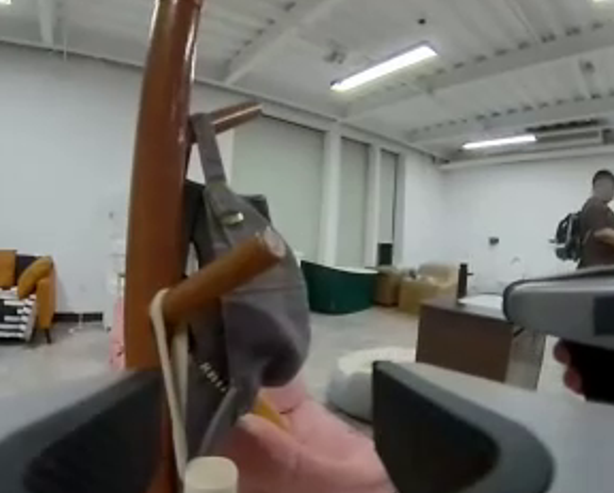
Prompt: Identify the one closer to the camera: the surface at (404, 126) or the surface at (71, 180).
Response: The nearer one is the surface at (71, 180).

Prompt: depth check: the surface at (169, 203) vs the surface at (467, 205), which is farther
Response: I think the surface at (467, 205).

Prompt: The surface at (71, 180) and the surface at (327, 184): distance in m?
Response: They're about 3.24 m apart.

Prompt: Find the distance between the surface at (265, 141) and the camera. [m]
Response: 3.91 m or so.

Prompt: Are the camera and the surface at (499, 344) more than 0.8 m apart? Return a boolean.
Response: True

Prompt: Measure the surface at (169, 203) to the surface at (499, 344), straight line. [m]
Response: roughly 1.49 m

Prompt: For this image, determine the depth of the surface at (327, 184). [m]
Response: 4.53 m, roughly.

